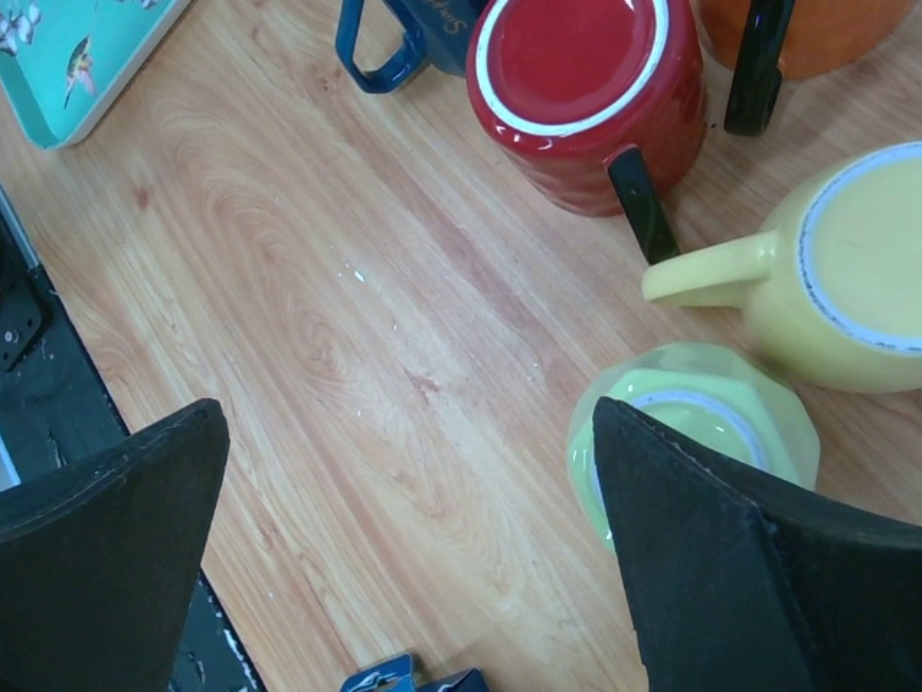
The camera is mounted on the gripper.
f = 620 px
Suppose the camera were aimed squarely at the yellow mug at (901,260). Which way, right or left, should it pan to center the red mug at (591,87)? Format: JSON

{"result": "left"}

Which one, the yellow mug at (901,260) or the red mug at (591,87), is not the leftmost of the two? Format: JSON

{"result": "the yellow mug"}

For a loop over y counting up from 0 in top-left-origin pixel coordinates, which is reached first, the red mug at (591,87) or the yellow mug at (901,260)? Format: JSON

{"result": "the red mug"}

